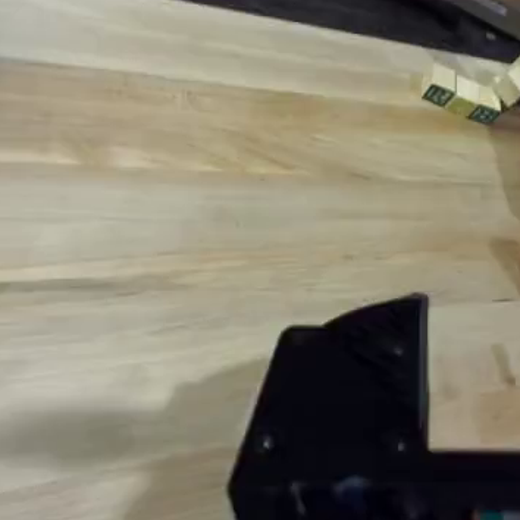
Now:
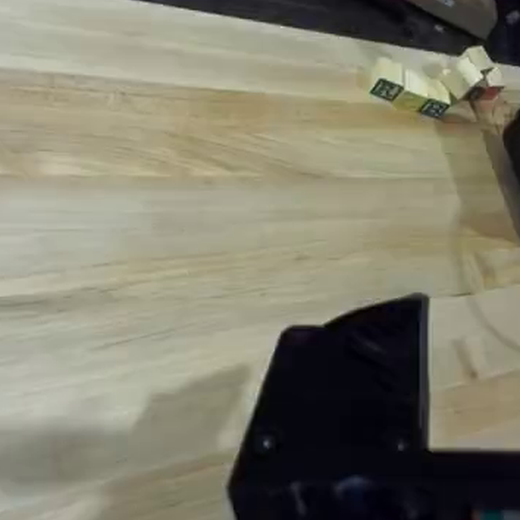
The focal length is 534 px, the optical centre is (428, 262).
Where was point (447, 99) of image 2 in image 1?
[497, 105]
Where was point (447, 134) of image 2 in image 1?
[496, 140]
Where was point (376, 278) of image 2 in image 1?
[420, 279]
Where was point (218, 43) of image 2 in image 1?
[279, 46]
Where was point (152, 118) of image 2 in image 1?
[214, 116]
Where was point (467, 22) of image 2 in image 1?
[519, 31]
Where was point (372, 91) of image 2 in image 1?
[424, 96]
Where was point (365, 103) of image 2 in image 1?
[416, 108]
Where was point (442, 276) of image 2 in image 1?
[485, 281]
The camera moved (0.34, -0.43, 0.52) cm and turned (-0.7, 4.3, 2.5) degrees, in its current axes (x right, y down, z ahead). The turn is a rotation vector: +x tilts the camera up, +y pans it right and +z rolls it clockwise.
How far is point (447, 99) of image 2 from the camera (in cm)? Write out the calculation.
In image 1: (497, 105)
Lens distortion: small
With the camera's turn undone = (497, 105) rotated by (0.7, -4.3, -2.5) degrees = (450, 97)
Disparity in x = 450 - 447 = 3 px, too small to triangulate
Estimated depth ≈ 62.0 cm
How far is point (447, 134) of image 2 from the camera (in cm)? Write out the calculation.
In image 1: (496, 140)
Lens distortion: small
With the camera's turn undone = (496, 140) rotated by (0.7, -4.3, -2.5) degrees = (450, 132)
Disparity in x = 450 - 447 = 3 px, too small to triangulate
Estimated depth ≈ 64.4 cm
